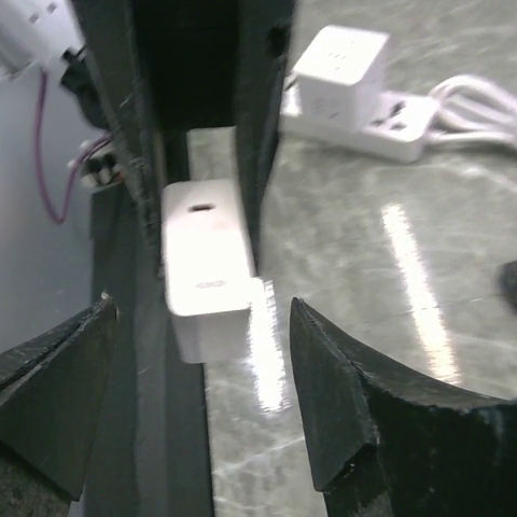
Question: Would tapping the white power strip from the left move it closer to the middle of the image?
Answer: no

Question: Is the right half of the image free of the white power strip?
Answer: no

